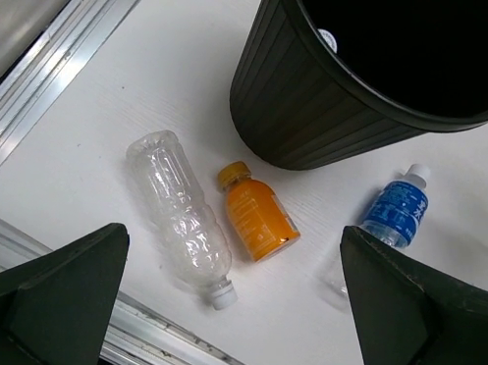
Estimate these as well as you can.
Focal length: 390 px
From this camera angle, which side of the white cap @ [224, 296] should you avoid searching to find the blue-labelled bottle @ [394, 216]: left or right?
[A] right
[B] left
[B] left
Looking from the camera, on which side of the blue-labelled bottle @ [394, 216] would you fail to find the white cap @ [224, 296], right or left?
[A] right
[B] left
[A] right
